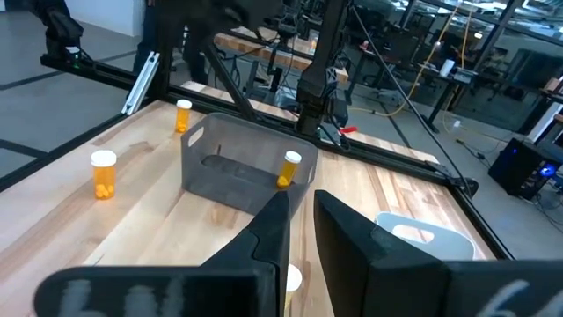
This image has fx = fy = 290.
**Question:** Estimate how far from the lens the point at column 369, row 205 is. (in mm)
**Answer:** The point at column 369, row 205 sits about 522 millimetres away.

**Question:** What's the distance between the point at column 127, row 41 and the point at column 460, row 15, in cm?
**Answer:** About 448.0 centimetres apart.

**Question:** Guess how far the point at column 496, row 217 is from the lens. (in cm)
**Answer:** Estimated at 239.3 centimetres.

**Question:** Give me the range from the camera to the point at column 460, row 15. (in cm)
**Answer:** 382.0 centimetres, roughly.

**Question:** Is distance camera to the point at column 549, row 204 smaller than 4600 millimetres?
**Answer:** Yes.

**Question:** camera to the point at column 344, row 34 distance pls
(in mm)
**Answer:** Looks like 560 millimetres.

